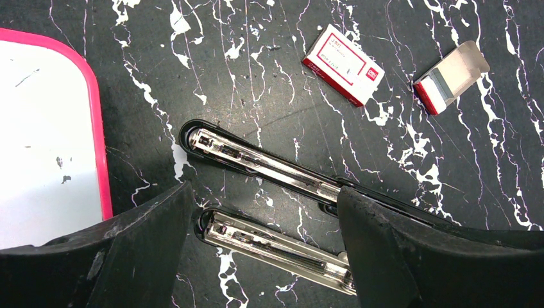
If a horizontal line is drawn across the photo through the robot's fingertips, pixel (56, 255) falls below it.
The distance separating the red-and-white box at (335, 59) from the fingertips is 15.2 centimeters.
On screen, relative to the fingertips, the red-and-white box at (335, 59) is higher.
